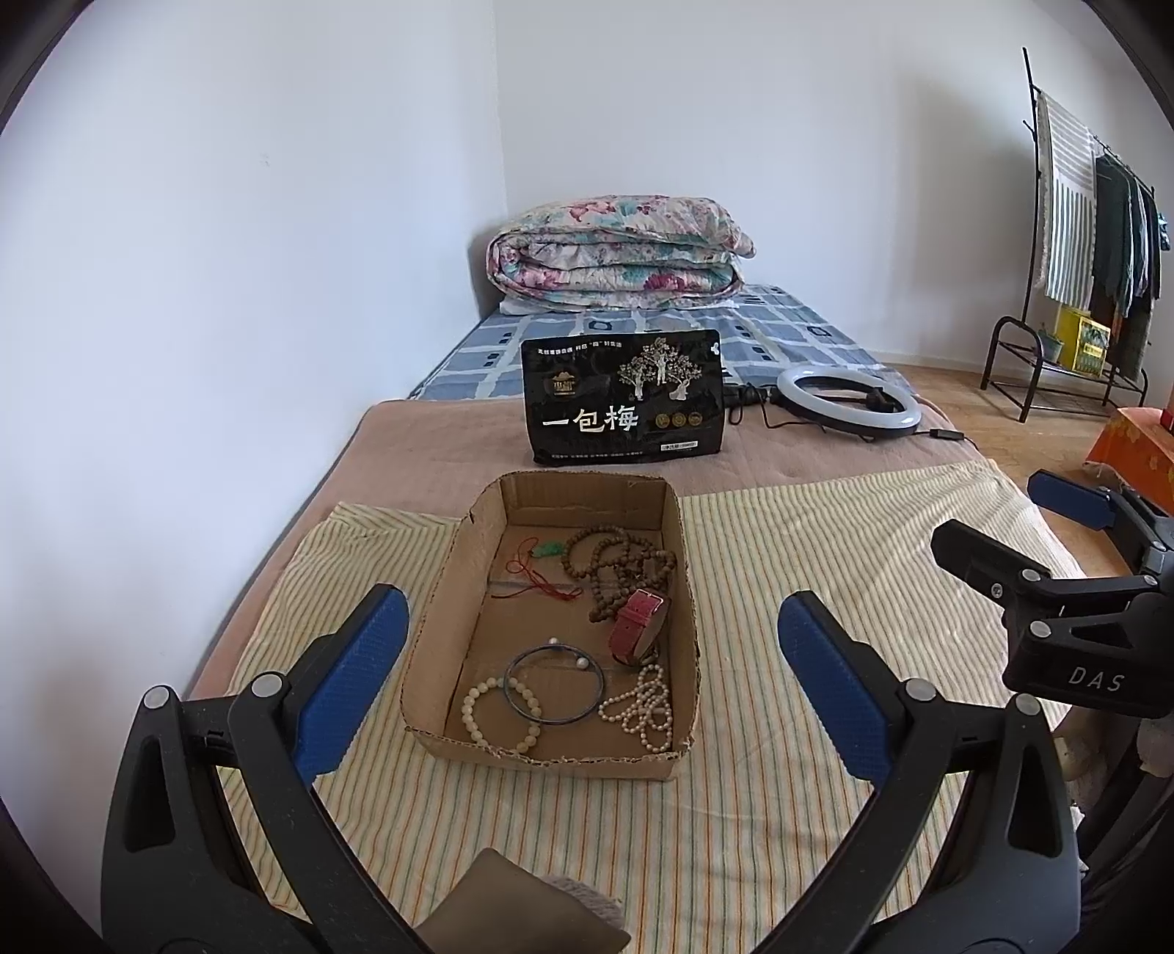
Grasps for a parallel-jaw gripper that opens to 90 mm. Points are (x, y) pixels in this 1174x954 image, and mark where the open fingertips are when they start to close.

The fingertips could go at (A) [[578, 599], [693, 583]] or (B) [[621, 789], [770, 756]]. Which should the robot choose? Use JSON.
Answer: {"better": "A", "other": "finger_hits_object"}

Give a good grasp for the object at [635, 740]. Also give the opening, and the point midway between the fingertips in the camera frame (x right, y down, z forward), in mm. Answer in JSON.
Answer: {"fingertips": [[577, 611], [698, 611]], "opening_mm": 90, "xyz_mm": [37, 110, 321]}

